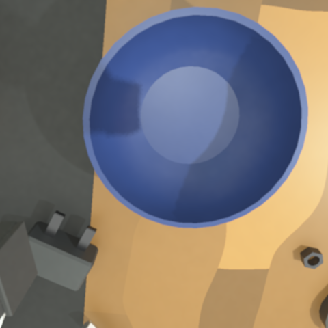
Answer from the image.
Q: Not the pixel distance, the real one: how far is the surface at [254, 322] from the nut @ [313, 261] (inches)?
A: 2.8
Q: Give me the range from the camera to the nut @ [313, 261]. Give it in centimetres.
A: 20.7
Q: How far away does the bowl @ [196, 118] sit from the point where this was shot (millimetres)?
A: 170
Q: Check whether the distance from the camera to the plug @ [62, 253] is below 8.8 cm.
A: no
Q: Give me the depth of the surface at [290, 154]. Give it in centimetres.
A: 14.6
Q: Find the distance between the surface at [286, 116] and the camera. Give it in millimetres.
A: 148
